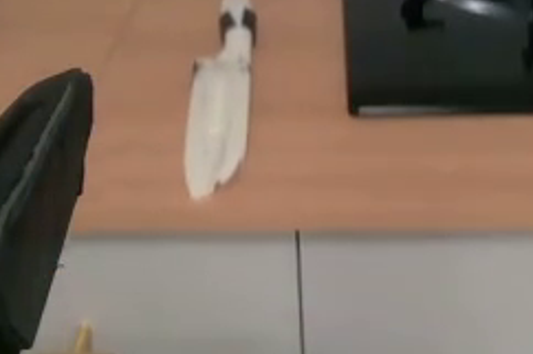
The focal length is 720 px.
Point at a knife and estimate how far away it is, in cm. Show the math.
Pixel: (216, 130)
Edge pixels: (193, 92), (250, 97)
Size in the image = √((250 − 193)² + (97 − 92)²) = 57 px
Physical size ≈ 3.9 cm
Distance from the camera = focal length × physical size ÷ size in the image = 720 × 3.9 ÷ 57 = 49.3 cm
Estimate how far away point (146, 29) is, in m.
0.586
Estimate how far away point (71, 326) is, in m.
0.515
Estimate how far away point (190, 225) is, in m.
0.433
